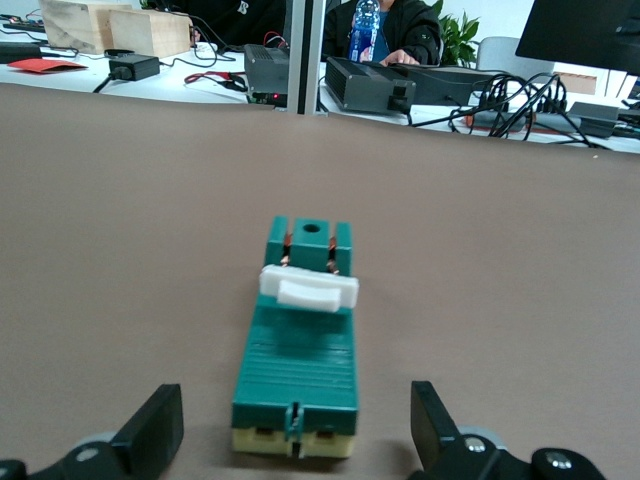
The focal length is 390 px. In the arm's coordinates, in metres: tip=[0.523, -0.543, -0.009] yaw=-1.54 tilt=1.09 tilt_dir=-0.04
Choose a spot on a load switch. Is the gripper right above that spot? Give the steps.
Load switch: pixel (299, 365)
Where the gripper would land: (298, 390)
Offset right in the image ~ -0.001 m
Offset up in the image ~ -0.011 m (as if seen from straight overhead; perspective puts the point's pixel above the landing spot)
Image right, in the arm's axes = (cos(yaw), sin(yaw)) = (cos(-1.54), sin(-1.54)) = (0.031, -1.000)
Image up, in the arm's axes = (-sin(yaw), cos(yaw)) = (1.000, 0.031)
Move = offset right * image right + offset up * image up = -0.001 * (0.031, -1.000) + (-0.011) * (1.000, 0.031) = (-0.011, 0.001) m
New position = tip + move = (0.523, -0.543) + (-0.011, 0.001) = (0.512, -0.542) m
Length of the move = sqrt((-0.011)**2 + 0.001**2) = 0.011 m
Lined up (within 0.02 m)? 0.011 < 0.02, so yes
